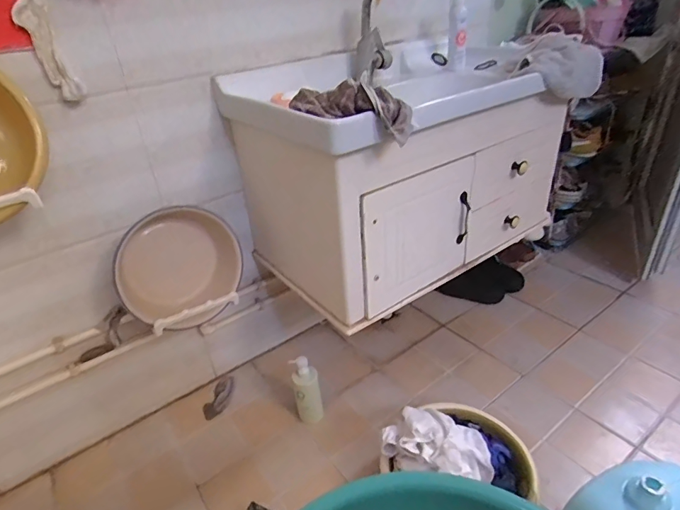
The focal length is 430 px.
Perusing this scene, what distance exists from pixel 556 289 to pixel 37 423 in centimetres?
171.2

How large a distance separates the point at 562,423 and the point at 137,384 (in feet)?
3.81

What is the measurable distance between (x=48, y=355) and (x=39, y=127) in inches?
23.11

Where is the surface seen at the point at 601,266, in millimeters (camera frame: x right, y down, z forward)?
(1042, 47, 1749)

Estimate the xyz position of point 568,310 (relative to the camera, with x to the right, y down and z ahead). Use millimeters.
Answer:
(792, 193, 1515)

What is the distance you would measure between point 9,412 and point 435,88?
4.738 ft

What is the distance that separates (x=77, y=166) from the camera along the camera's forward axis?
887mm

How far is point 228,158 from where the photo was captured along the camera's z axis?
3.657ft

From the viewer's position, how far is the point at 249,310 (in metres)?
1.33

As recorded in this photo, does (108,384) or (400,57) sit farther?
(400,57)

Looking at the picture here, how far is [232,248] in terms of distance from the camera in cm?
104.8

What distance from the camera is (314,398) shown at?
115.8 cm

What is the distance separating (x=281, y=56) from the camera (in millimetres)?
1087

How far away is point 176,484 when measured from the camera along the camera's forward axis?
1.06 m

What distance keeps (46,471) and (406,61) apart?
1.52 meters

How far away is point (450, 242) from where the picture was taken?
1074mm

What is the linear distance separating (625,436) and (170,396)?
48.84 inches

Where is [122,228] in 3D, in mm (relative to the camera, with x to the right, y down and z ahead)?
(-512, -62, 991)

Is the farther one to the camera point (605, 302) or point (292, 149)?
point (605, 302)

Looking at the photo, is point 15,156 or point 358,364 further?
point 358,364

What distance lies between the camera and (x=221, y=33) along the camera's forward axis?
0.95 metres

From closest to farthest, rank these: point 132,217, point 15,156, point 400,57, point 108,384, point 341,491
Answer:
point 341,491, point 15,156, point 132,217, point 108,384, point 400,57

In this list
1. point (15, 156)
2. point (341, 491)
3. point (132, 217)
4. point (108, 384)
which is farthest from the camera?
point (108, 384)
